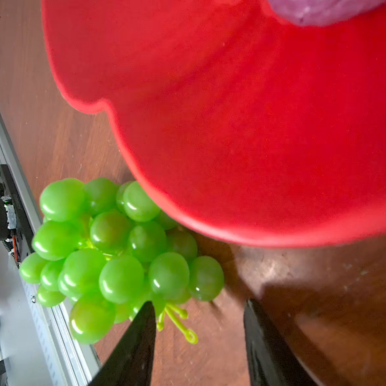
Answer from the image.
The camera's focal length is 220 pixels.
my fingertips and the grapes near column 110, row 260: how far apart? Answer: The grapes near column 110, row 260 sits 43 millimeters from the gripper's fingertips.
